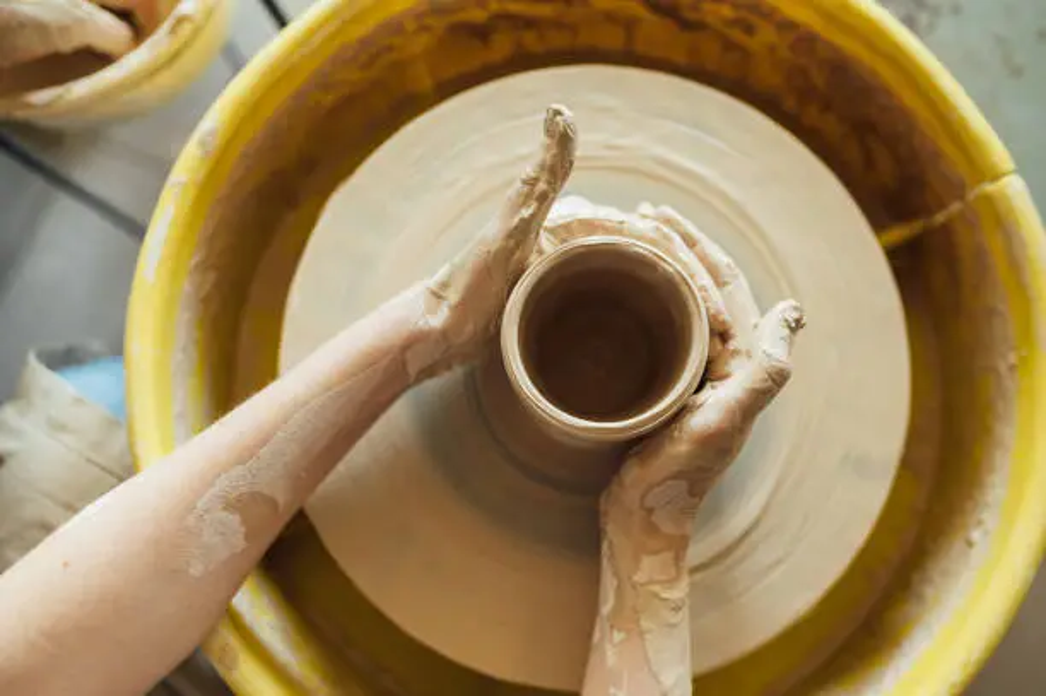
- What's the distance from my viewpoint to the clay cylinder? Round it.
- roughly 27 inches
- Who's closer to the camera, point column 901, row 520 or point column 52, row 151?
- point column 901, row 520
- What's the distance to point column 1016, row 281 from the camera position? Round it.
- roughly 28 inches
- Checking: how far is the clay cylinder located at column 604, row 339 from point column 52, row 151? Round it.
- roughly 18 inches
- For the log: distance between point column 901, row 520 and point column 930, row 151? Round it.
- roughly 8 inches
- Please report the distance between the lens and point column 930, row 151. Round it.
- roughly 29 inches
